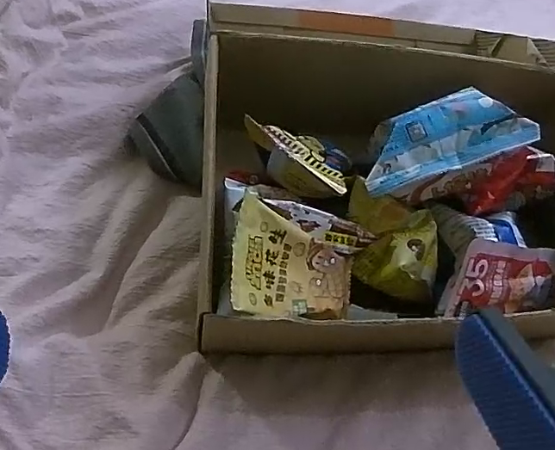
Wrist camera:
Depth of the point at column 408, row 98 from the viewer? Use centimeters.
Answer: 38.1 centimeters
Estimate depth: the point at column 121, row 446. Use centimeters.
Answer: 26.0 centimeters
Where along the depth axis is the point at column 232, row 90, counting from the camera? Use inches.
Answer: 14.4 inches
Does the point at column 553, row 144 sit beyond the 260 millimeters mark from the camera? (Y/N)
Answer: Y
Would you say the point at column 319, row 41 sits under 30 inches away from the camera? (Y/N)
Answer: Y
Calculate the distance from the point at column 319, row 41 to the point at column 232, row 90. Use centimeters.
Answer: 7.5 centimeters
